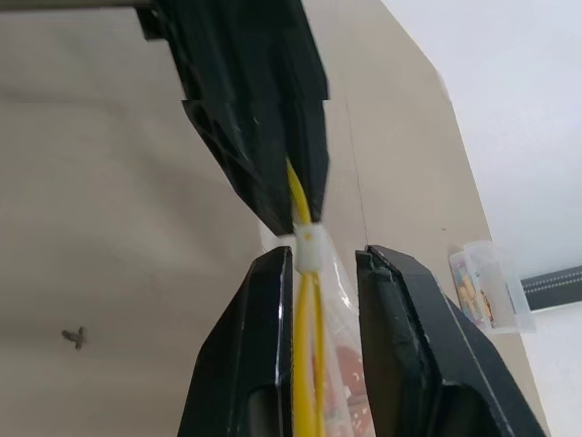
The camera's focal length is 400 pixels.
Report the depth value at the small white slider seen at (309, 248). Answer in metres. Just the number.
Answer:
0.105
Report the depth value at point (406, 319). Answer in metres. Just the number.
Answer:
0.066
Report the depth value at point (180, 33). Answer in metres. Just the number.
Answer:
0.097
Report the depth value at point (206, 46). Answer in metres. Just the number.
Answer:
0.093
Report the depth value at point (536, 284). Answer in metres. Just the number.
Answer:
0.787
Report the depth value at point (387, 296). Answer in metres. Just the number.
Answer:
0.070
